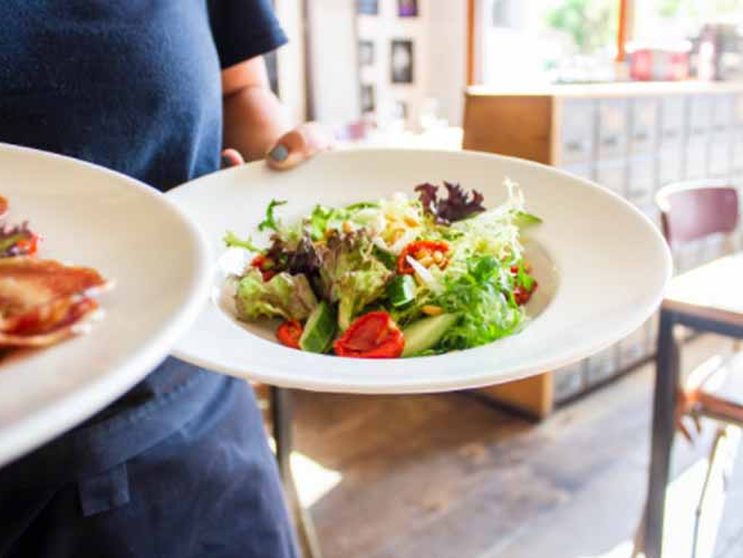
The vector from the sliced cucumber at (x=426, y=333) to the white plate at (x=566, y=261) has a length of 11 centimetres.
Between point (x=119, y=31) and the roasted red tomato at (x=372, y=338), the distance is 25 centimetres.
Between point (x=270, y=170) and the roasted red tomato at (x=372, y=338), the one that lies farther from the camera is point (x=270, y=170).
